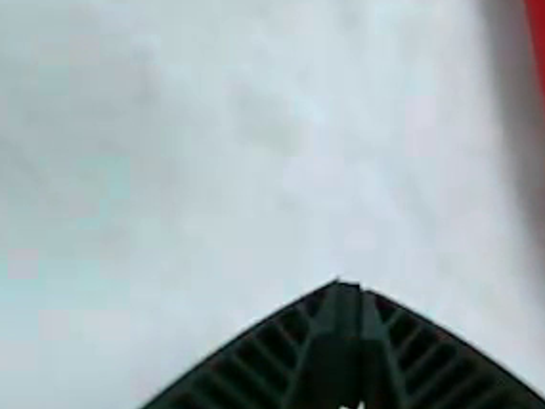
point 238,224 depth value:
19 cm
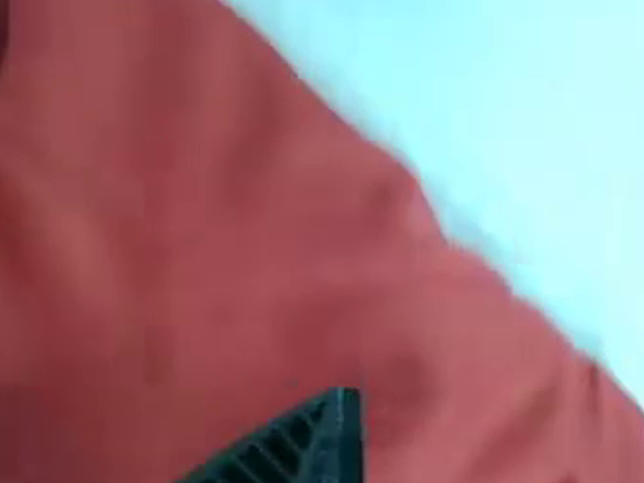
point 346,181 depth value:
20 cm
